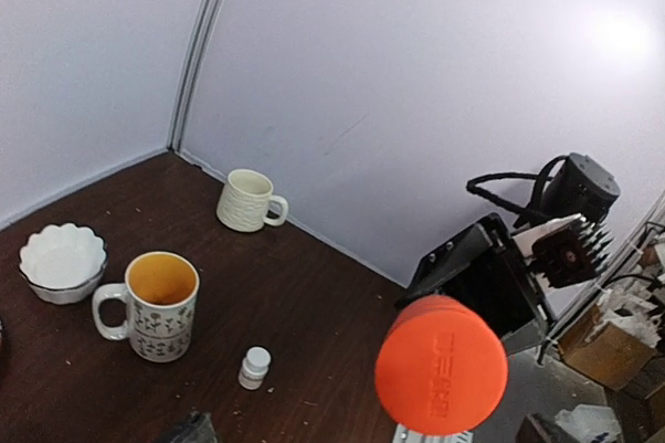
> If this photo were converted to a disparity image with closer points shown lighter, which would be darker, the small white bottle seen at (256, 362) or the orange cap seen at (443, 364)?
the small white bottle
> If the orange cap seen at (443, 364) and the small white bottle seen at (256, 362) are sorted by x with reverse=True, which ends up last, the small white bottle seen at (256, 362) or the orange cap seen at (443, 364)?
the small white bottle
> From the camera's view, which way, right or left, would the small white bottle seen at (256, 362) need to slide to meet the gripper?
right
